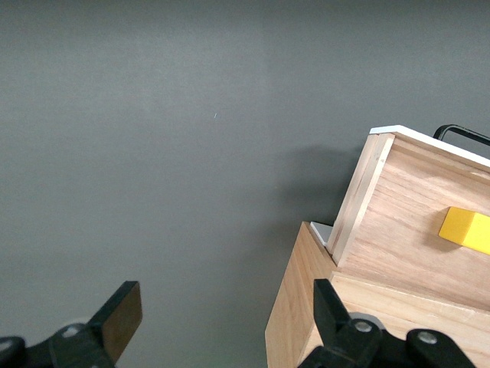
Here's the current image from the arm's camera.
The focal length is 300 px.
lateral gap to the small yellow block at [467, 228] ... Right by 30.9 centimeters.
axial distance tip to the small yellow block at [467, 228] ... 23.6 centimeters.
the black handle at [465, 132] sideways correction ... Right by 30.8 centimeters.
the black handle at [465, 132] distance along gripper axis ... 25.0 centimeters.
